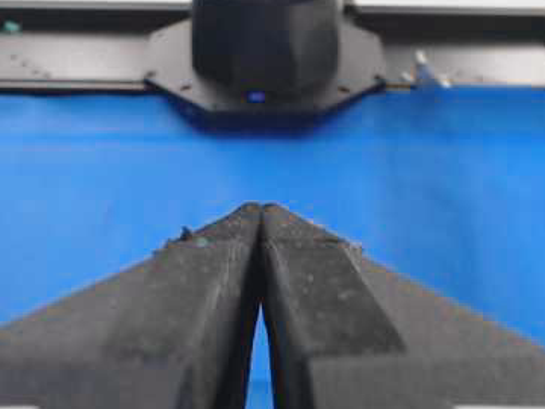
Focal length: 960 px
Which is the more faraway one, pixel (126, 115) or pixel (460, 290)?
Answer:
pixel (126, 115)
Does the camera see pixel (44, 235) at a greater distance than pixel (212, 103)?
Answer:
No
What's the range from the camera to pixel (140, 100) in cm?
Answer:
78.7
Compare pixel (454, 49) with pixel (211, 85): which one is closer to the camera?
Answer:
pixel (211, 85)
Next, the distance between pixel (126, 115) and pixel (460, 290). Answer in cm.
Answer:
31.2
